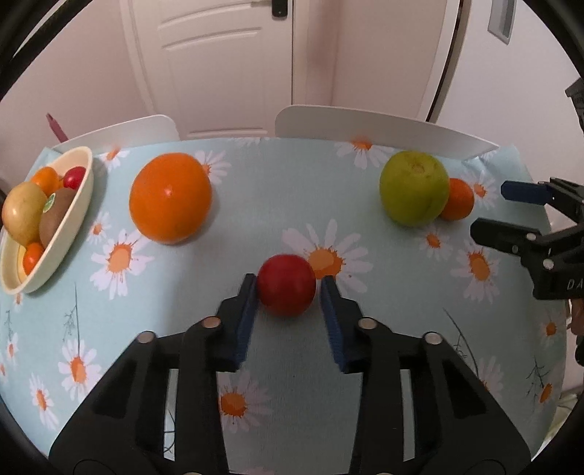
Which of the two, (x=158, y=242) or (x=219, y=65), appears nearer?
(x=158, y=242)

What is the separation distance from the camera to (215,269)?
5.29 inches

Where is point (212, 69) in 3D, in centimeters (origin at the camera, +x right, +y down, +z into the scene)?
(-36.2, -72.4, 83.1)

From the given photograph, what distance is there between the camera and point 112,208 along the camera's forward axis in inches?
6.41

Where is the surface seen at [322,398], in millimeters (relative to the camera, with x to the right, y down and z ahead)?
(17, 93, 92)

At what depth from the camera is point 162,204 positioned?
0.372 ft

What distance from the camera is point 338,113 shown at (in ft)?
0.59

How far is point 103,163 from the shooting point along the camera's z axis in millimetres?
198

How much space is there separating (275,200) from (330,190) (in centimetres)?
4.3

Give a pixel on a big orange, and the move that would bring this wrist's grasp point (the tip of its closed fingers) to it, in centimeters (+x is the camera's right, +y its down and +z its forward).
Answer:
(171, 197), offset (-6.7, -4.9, -1.6)

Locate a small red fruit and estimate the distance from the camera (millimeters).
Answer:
[287, 285], 104 millimeters

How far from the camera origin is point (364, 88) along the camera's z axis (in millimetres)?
459

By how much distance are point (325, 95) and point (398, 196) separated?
1.02 m

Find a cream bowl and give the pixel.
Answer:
(79, 208)

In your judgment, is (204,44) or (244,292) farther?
(204,44)

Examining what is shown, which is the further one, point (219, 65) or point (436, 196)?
point (219, 65)

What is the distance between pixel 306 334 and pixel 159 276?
0.10m

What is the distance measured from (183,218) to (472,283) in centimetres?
20.7

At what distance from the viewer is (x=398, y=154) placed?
13.8 centimetres

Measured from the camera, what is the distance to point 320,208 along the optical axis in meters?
0.16
